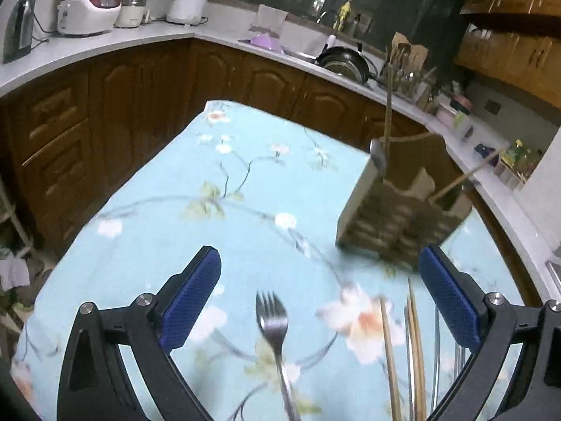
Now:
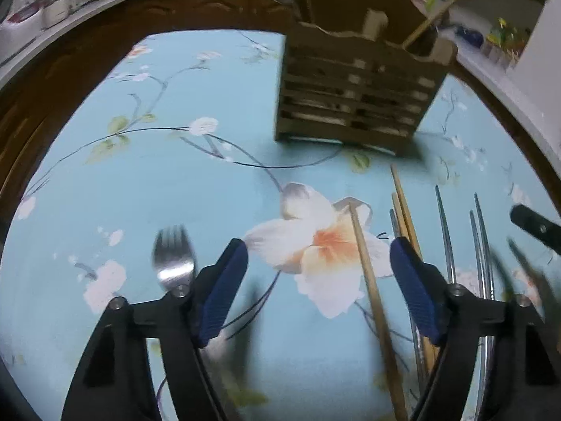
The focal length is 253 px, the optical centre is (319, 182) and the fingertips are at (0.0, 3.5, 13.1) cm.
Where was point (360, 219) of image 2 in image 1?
[386, 310]
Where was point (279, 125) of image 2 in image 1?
[343, 237]
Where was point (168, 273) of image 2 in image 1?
[271, 325]
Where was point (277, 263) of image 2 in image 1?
[335, 328]
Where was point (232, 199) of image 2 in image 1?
[308, 282]
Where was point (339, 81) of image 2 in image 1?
[391, 219]
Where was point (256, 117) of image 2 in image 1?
[323, 222]
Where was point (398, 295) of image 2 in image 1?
[404, 359]
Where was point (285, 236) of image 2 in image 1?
[341, 313]
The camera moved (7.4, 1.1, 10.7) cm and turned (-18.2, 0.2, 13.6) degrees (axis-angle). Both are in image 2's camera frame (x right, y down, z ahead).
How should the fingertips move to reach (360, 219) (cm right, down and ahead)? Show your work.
In image 1: (386, 310)
Lens distortion: too large to triangulate
Depth by eye ≈ 21.2 cm
Right of the camera = (x - centre x) × depth / focal length = (360 - 319) × 21.2 / 253 = 3.4 cm
Down from the camera = (y - centre y) × depth / focal length = (219 - 182) × 21.2 / 253 = 3.1 cm
From the fingertips = (right, down, depth) - fingertips = (3.4, 3.1, 21.2) - (0.0, 3.5, 13.1) = (3.4, -0.4, 8.1) cm
Between the fingers? no
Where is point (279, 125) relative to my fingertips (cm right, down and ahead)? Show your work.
In image 1: (343, 237)
Lens distortion: small
Corrected for the turn = (343, 237) rotated by (18.2, -0.2, -13.6) degrees = (344, 149)
Parallax in x = 344 - 279 = 65 px
Pixels from centre = 344 - 319 = 25 px
Depth = (focal length × move right - pixels from centre × move ahead) / parallax = (253 × 7.4 - 25 × 10.7) / 65 = (1872.2 - 267.5) / 65 = 1604.7 / 65 = 24.7 cm
Right of the camera ≈ -4.0 cm
Down from the camera ≈ -5.7 cm
From the fingertips = (right, down, depth) - fingertips = (-4.0, -5.7, 24.7) - (0.0, 3.5, 13.1) = (-4.0, -9.2, 11.6) cm
Between the fingers? no
